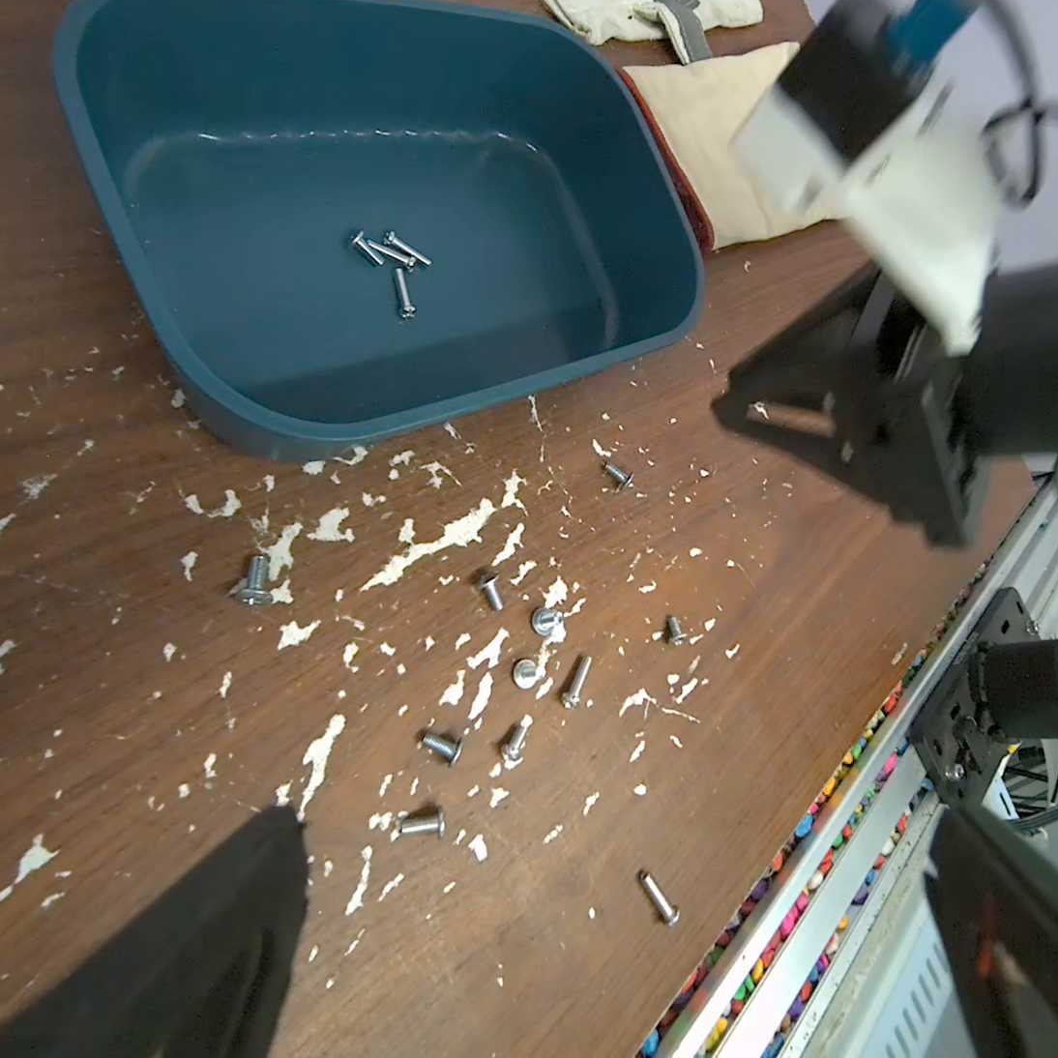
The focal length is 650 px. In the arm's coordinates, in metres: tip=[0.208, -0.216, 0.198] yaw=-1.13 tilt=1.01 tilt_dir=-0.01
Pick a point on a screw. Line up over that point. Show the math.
Screw: at (251, 592)
Going straight down, the gripper lands at: (325, 792)
Gap right in the picture ≈ -0.037 m
Gap up in the picture ≈ 0.063 m
Picture right, in the arm's axes = (cos(yaw), sin(yaw)) = (cos(-1.13), sin(-1.13)) = (0.427, -0.904)
Picture up, in the arm's axes = (-sin(yaw), cos(yaw)) = (0.904, 0.427)
Move = gap right × picture right + gap up × picture up = -0.037 × (0.427, -0.904) + 0.063 × (0.904, 0.427) = (0.041, 0.060) m
Goal = tip + move = (0.208, -0.216) + (0.041, 0.060) = (0.249, -0.156) m
Distance to move = √(0.041² + 0.060²) = 0.073 m
Lined up to begin with (within 0.02 m)? 0.073 ≥ 0.02, so no
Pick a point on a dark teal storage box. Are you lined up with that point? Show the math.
Dark teal storage box: at (284, 117)
Going straight down, the gripper lands at: (325, 792)
Gap right in the picture ≈ -0.062 m
Gap up in the picture ≈ 0.256 m
Picture right, in the arm's axes = (cos(yaw), sin(yaw)) = (cos(-1.13), sin(-1.13)) = (0.427, -0.904)
Picture up, in the arm's axes = (-sin(yaw), cos(yaw)) = (0.904, 0.427)
Move = gap right × picture right + gap up × picture up = -0.062 × (0.427, -0.904) + 0.256 × (0.904, 0.427) = (0.205, 0.165) m
Goal = tip + move = (0.208, -0.216) + (0.205, 0.165) = (0.413, -0.051) m
Distance to move = √(0.205² + 0.165²) = 0.263 m
Lined up (within 0.02 m)? 0.263 ≥ 0.02, so no
